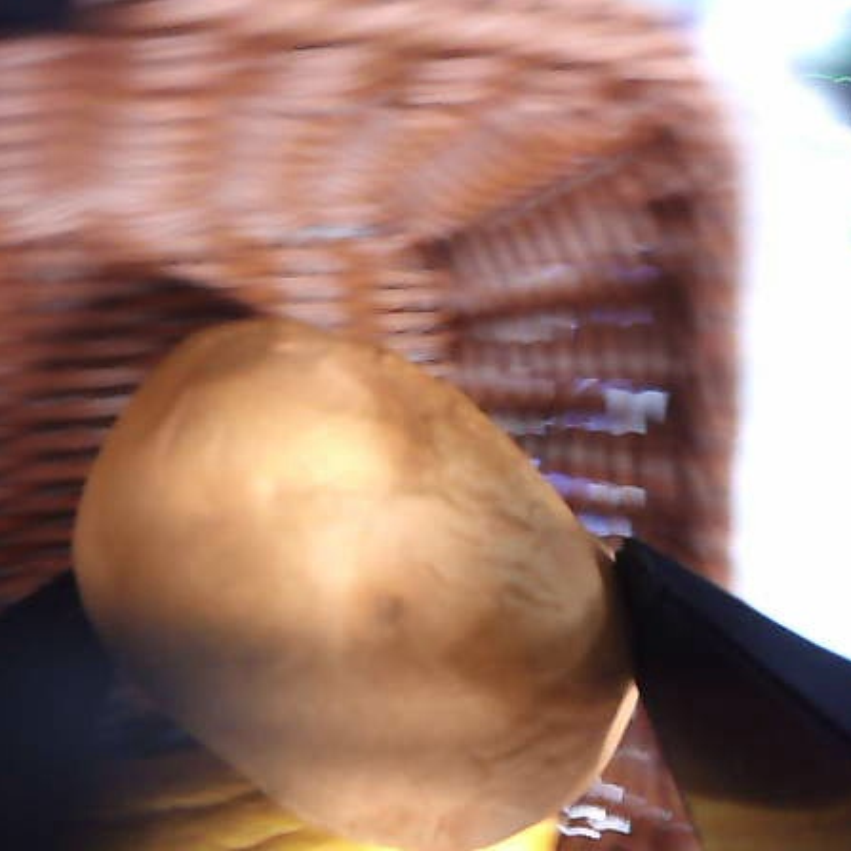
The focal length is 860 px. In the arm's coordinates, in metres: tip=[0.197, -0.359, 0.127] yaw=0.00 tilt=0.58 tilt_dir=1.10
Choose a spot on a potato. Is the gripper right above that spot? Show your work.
Potato: pixel (334, 573)
Where the gripper would land: (371, 570)
Offset right in the image ≈ -0.013 m
Offset up in the image ≈ 0.001 m
Image right, in the arm's axes = (cos(yaw), sin(yaw)) = (cos(0.00), sin(0.00)) = (1.000, 0.000)
Image up, in the arm's axes = (-sin(yaw), cos(yaw)) = (0.000, 1.000)
Move = offset right × image right + offset up × image up = -0.013 × (1.000, 0.000) + 0.001 × (0.000, 1.000) = (-0.013, 0.001) m
New position = tip + move = (0.197, -0.359) + (-0.013, 0.001) = (0.184, -0.358) m
Length of the move = √((-0.013)² + 0.001²) = 0.013 m
Lined up (within 0.02 m)? 0.013 < 0.02, so yes
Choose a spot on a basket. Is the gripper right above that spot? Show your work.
Basket: pixel (465, 164)
Where the gripper would land: (371, 570)
Offset right in the image ≈ 0.032 m
Offset up in the image ≈ 0.083 m
Image right, in the arm's axes = (cos(yaw), sin(yaw)) = (cos(0.00), sin(0.00)) = (1.000, 0.000)
Image up, in the arm's axes = (-sin(yaw), cos(yaw)) = (0.000, 1.000)
Move = offset right × image right + offset up × image up = 0.032 × (1.000, 0.000) + 0.083 × (0.000, 1.000) = (0.032, 0.083) m
New position = tip + move = (0.197, -0.359) + (0.032, 0.083) = (0.229, -0.276) m
Length of the move = √(0.032² + 0.083²) = 0.089 m
Lined up (within 0.02 m)? 0.089 ≥ 0.02, so no
